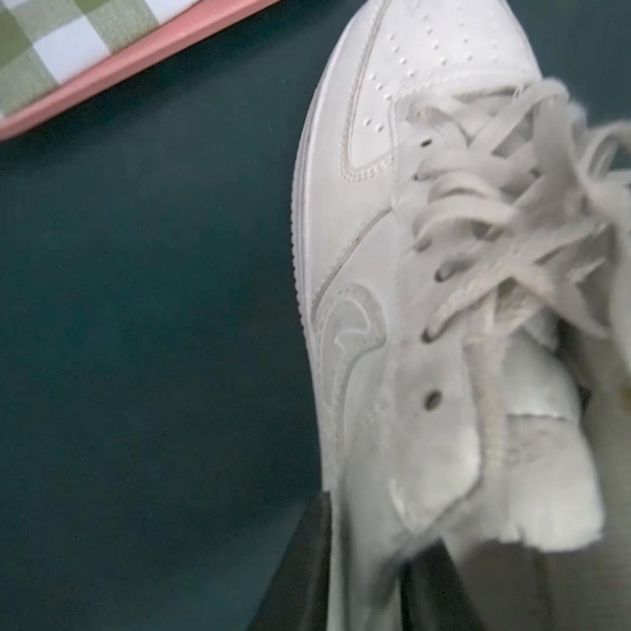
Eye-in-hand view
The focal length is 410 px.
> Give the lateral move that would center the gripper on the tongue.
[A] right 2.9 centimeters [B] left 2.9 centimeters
[A]
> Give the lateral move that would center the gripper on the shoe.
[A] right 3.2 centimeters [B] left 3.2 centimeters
[A]
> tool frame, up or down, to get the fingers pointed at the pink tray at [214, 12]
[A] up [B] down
[A]
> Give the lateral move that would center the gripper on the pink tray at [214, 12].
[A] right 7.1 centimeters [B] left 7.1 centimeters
[B]
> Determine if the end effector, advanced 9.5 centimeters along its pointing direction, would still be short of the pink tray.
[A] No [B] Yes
[B]
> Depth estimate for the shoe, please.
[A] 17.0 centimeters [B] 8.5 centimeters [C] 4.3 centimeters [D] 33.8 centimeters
[B]
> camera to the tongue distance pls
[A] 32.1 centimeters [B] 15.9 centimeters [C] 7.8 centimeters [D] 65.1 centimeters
[C]
